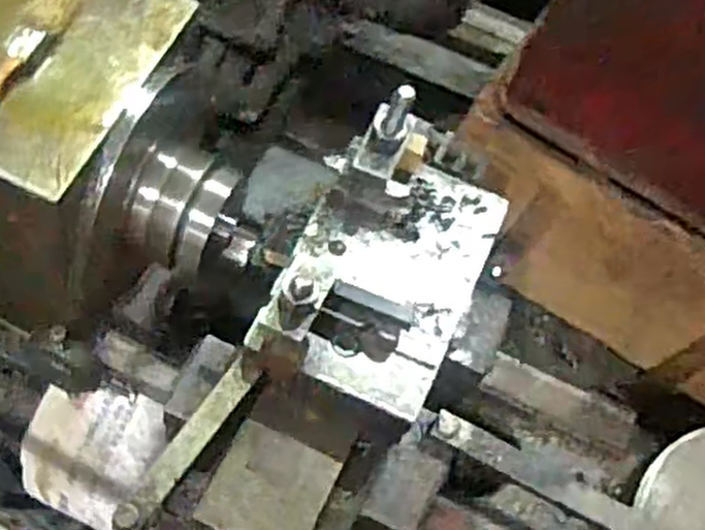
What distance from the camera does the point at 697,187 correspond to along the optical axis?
1.998 feet

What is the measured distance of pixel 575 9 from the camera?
1.869 ft

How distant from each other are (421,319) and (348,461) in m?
0.100

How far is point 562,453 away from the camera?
58.0 cm

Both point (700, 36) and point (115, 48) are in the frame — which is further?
point (700, 36)

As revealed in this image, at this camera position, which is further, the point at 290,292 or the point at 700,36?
the point at 700,36

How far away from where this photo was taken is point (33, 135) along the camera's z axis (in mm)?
392

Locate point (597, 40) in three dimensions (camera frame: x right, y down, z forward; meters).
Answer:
(0.149, -0.139, 0.576)

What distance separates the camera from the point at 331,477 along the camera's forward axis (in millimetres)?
469

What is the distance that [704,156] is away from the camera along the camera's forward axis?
1.945 ft

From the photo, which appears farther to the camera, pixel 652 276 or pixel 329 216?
pixel 652 276

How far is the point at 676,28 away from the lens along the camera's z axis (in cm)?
54.8

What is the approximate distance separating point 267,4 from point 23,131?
320mm

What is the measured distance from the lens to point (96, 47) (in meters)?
0.425

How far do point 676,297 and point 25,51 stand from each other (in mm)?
524

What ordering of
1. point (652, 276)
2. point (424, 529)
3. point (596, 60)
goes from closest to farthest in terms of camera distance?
1. point (424, 529)
2. point (596, 60)
3. point (652, 276)

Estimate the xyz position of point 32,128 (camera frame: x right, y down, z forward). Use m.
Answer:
(-0.168, -0.073, 0.394)

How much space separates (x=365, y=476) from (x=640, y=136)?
0.304 m

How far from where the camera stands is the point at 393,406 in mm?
464

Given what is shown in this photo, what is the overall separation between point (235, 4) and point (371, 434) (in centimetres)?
39.6

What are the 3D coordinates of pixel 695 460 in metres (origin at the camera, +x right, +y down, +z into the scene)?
(0.220, 0.133, 0.556)

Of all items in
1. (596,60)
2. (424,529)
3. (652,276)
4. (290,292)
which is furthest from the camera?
(652,276)

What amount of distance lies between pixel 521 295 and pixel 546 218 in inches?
3.61
